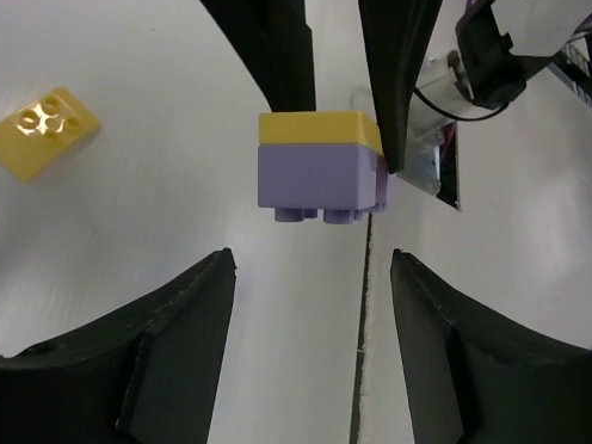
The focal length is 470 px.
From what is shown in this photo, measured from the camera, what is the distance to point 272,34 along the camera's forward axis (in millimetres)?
158

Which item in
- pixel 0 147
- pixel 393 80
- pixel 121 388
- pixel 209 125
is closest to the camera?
pixel 121 388

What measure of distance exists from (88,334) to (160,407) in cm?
1.9

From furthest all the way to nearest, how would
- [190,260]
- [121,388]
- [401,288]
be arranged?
[190,260]
[401,288]
[121,388]

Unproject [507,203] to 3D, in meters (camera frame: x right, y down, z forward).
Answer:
(0.279, -0.024, 0.594)

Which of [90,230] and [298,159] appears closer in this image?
[298,159]

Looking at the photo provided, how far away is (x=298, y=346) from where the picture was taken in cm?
36.2

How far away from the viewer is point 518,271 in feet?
1.841

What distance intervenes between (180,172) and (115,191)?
50mm

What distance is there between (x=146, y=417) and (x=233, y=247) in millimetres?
273

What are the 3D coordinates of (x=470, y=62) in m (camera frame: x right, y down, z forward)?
(0.163, -0.148, 0.418)

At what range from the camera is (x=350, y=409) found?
371 mm

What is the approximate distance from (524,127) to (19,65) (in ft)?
2.160

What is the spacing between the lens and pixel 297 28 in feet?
0.602

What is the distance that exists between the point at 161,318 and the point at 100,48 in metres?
0.307

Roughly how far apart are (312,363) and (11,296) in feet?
0.674

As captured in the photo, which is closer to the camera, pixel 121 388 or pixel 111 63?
pixel 121 388

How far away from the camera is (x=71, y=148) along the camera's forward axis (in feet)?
1.018

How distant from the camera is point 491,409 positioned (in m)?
0.059

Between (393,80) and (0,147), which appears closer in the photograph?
(393,80)

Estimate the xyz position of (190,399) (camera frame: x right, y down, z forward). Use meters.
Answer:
(-0.024, 0.040, 0.109)

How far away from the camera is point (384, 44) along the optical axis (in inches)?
5.79

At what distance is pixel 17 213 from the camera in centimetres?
28.3
